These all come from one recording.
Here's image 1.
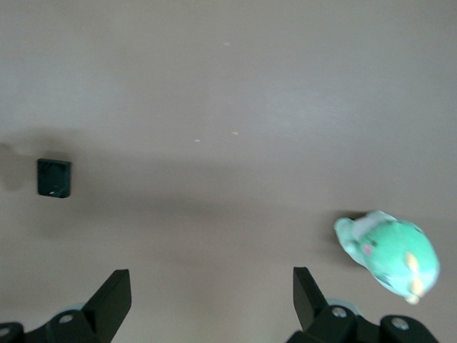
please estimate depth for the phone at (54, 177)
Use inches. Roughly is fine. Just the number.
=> 24
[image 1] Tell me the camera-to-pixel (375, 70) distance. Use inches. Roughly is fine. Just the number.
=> 21
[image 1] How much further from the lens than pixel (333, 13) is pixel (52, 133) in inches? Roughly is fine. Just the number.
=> 4
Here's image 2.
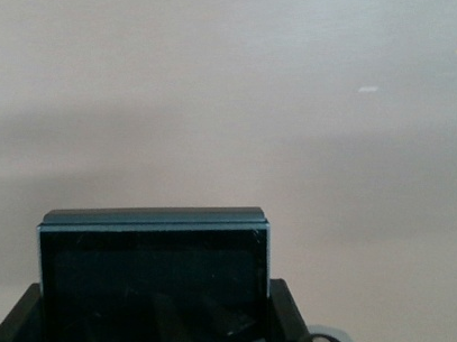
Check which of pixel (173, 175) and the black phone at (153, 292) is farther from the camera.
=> pixel (173, 175)
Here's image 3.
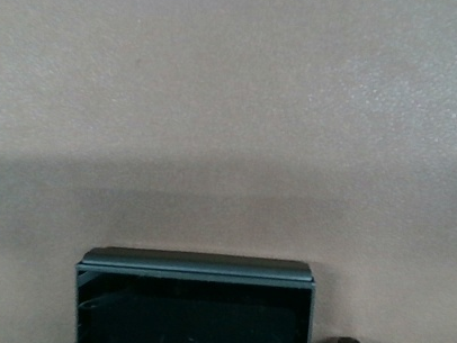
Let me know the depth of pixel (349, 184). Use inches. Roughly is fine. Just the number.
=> 5
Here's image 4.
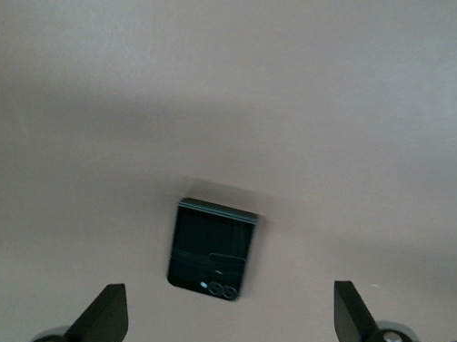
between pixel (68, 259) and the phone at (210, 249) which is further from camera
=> pixel (68, 259)
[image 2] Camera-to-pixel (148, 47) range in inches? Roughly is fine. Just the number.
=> 13
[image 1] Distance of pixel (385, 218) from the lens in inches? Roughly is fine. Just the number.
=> 20
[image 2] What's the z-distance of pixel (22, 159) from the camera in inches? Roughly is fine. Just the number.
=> 13
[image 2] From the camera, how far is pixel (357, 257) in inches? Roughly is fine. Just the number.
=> 15
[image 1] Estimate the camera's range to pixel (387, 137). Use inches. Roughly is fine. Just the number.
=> 21
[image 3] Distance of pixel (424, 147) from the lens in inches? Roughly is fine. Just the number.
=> 5
